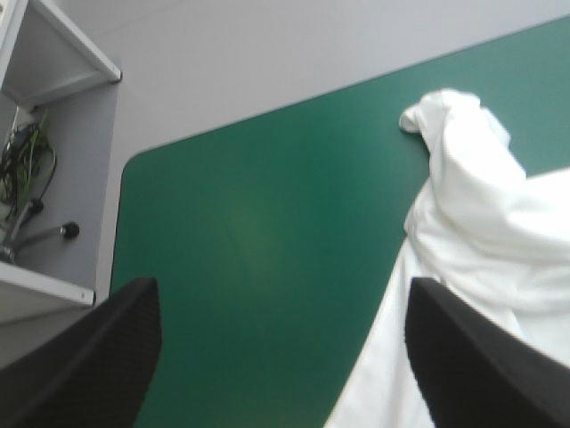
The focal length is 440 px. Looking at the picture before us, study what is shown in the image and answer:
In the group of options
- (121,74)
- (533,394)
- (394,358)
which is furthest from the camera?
(121,74)

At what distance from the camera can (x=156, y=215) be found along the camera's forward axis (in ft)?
1.888

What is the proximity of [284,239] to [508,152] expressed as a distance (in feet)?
0.792

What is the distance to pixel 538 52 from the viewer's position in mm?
482

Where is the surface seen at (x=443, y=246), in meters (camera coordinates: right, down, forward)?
(0.152, 0.051, 0.416)

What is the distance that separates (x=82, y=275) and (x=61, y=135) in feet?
2.707

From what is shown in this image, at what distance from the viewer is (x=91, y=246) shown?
1747 mm

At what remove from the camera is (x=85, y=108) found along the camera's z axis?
2201mm

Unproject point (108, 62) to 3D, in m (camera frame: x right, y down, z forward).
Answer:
(-0.848, -0.634, 2.176)

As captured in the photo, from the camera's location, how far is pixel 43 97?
2314mm

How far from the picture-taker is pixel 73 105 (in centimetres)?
225.1

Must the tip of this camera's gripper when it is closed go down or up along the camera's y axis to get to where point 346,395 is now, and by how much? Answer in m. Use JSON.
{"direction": "down", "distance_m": 0.148}

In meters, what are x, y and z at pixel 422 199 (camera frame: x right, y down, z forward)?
(0.142, 0.007, 0.445)

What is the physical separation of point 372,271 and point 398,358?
3.26 inches

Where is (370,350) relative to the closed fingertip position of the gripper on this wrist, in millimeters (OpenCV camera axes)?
(79, 112, 281)

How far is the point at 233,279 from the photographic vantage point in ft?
1.603

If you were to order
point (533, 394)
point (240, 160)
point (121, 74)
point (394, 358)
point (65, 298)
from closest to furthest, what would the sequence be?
point (533, 394)
point (394, 358)
point (240, 160)
point (65, 298)
point (121, 74)

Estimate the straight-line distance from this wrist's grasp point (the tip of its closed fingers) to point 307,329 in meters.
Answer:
0.329

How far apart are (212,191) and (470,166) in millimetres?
303

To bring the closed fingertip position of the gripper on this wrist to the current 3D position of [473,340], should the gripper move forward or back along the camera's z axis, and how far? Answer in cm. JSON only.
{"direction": "back", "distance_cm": 3.6}

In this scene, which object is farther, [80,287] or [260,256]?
[80,287]

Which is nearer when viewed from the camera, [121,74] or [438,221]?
[438,221]

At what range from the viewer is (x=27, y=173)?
2061mm

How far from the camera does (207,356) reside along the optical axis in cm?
45.7

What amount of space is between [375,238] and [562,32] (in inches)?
12.02

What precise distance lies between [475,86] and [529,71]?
0.054 metres

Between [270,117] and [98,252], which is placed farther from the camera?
[98,252]
